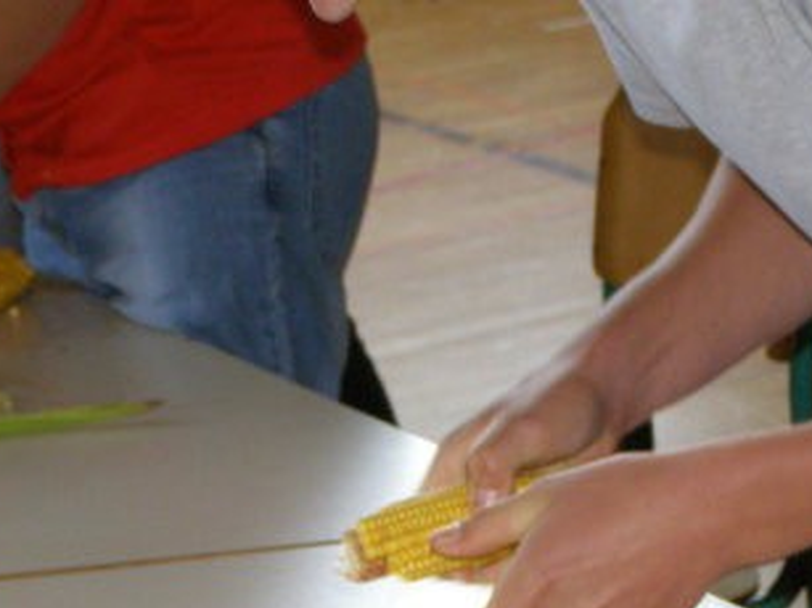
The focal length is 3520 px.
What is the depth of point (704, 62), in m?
1.407
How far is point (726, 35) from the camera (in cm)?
139.1
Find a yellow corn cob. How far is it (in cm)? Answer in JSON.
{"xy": [411, 535], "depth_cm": 157.2}
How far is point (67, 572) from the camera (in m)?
1.664
